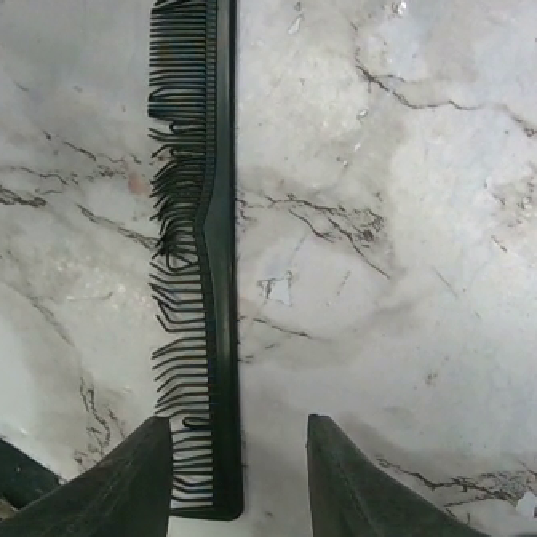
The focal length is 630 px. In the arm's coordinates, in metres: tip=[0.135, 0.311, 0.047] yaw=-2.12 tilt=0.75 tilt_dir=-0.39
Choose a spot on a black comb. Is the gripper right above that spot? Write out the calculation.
Black comb: pixel (192, 13)
Where the gripper would land: (259, 401)
Gap right in the picture ≈ -0.017 m
Gap up in the picture ≈ 0.106 m
Picture right, in the arm's axes = (cos(yaw), sin(yaw)) = (cos(-2.12), sin(-2.12)) = (-0.522, -0.853)
Picture up, in the arm's axes = (-sin(yaw), cos(yaw)) = (0.853, -0.522)
Move = gap right · picture right + gap up · picture up = -0.017 · (-0.522, -0.853) + 0.106 · (0.853, -0.522) = (0.099, -0.041) m
New position = tip + move = (0.135, 0.311) + (0.099, -0.041) = (0.234, 0.270) m
Length of the move = √(0.099² + (-0.041)²) = 0.107 m
Lined up (within 0.02 m)? 0.107 ≥ 0.02, so no
